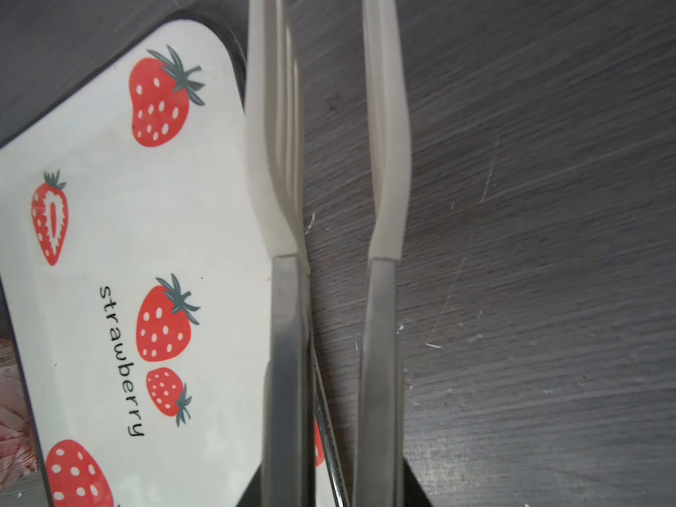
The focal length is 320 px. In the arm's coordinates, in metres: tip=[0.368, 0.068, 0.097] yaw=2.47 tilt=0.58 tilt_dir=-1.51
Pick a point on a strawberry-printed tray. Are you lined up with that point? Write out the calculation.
Strawberry-printed tray: pixel (133, 262)
Spot straight below the gripper: (393, 377)
Error right in the picture ~ -0.181 m
Error up in the picture ~ 0.057 m
Picture right, in the arm's axes = (cos(yaw), sin(yaw)) = (cos(2.47), sin(2.47)) = (-0.783, 0.622)
Picture up, in the arm's axes = (-sin(yaw), cos(yaw)) = (-0.622, -0.783)
Move = error right * picture right + error up * picture up = -0.181 * (-0.783, 0.622) + 0.057 * (-0.622, -0.783) = (0.106, -0.157) m
Target = tip + move = (0.368, 0.068) + (0.106, -0.157) = (0.474, -0.089) m
Distance to move = sqrt(0.106**2 + (-0.157)**2) = 0.189 m
Lined up (within 0.02 m)? 0.189 >= 0.02, so no
